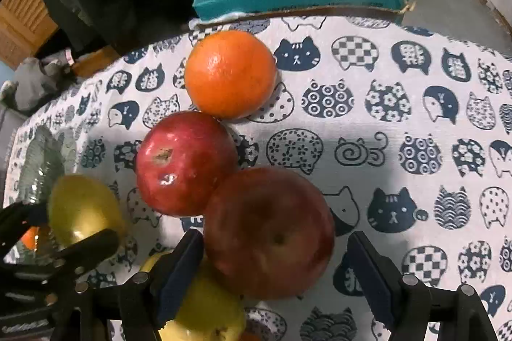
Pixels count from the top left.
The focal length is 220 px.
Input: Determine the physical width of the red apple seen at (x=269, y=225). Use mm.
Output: 65 mm
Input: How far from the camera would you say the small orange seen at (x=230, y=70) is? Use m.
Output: 0.126 m
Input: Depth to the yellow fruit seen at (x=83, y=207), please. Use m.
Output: 0.108 m
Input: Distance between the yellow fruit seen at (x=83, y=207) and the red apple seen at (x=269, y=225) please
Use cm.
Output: 12.5 cm
